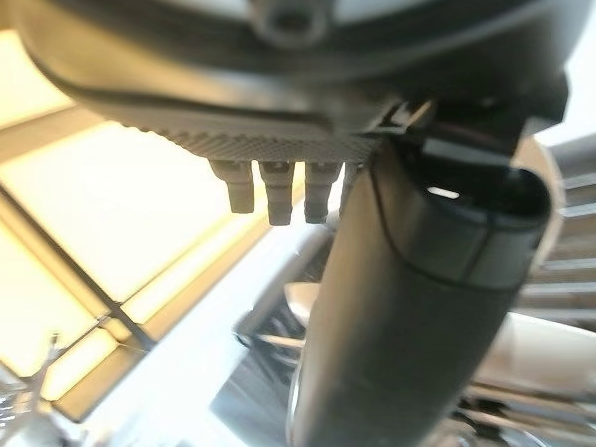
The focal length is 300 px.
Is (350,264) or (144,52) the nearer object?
(144,52)

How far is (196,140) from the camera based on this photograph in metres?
0.077

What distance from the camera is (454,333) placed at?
0.059 meters

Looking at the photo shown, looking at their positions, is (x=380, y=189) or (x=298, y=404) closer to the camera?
(x=380, y=189)

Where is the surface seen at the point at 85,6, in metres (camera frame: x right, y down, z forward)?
(-0.027, -0.028, 0.041)

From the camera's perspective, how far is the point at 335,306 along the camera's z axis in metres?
0.074

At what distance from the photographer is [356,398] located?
0.255ft

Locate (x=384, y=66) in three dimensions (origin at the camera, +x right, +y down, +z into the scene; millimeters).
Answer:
(14, -25, 50)

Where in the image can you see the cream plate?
[560,349]

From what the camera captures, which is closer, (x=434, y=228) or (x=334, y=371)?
(x=434, y=228)

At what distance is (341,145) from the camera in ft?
0.241

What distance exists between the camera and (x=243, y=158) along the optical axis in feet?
0.283

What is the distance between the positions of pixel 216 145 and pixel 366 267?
0.158 ft

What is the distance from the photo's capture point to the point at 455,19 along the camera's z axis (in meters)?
0.043

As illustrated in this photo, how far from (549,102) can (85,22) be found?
0.237 ft

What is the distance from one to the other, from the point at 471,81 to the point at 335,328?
0.191 feet

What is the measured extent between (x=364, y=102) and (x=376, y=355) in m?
0.053

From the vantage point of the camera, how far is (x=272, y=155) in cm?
8.3
